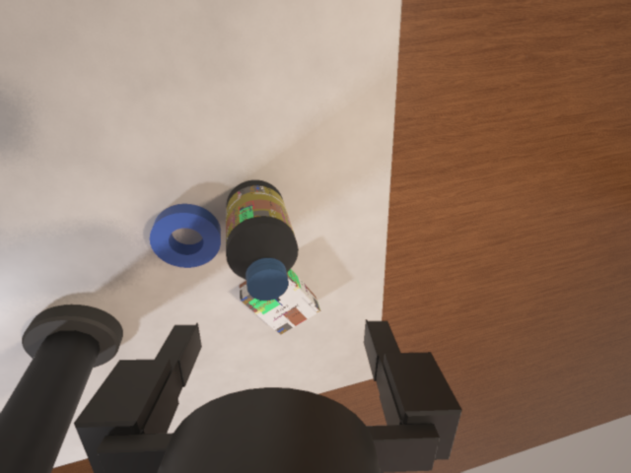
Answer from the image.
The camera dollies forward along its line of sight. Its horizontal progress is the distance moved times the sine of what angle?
36 degrees.

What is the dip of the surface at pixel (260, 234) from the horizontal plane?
56 degrees.

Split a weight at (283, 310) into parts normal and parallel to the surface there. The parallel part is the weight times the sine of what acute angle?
0 degrees.

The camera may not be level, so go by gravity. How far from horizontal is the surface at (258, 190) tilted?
90 degrees.

